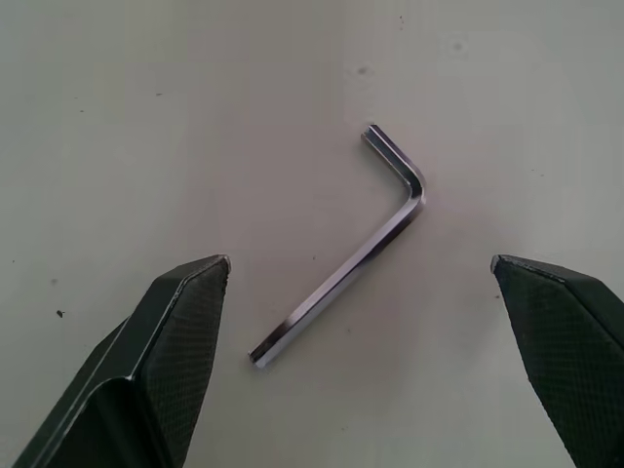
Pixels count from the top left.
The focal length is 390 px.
> Which object has the greater depth, the loose hex key near (336, 280) or point (524, 347)?
the loose hex key near (336, 280)
> How much distance separates the camera from point (49, 292)? Roughly is fine. Spell it out.
eleven centimetres
> Check if point (545, 398) is closer to camera than point (341, 270).
yep
> Which is the closer of the two, point (221, 259) or point (342, 248)?
point (221, 259)
> What's the depth to point (448, 304)? Roughly is fine. Spell it out.
eleven centimetres
